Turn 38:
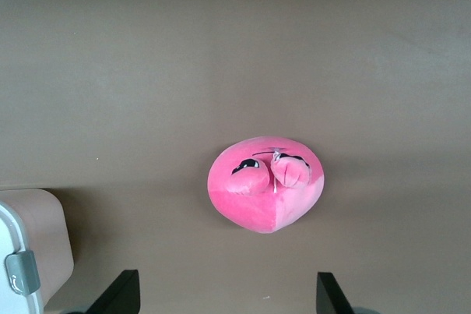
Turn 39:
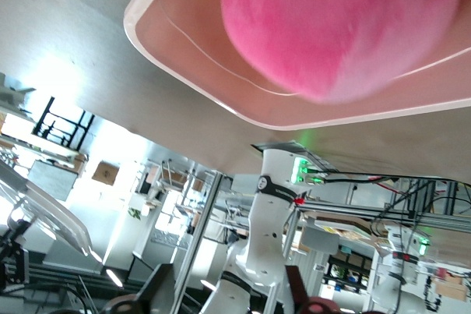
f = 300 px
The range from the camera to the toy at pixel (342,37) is 28.4 cm.
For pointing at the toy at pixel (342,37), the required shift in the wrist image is up.
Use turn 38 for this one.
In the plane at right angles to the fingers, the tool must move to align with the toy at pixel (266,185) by 3.3 cm to the right and 1.6 cm up.
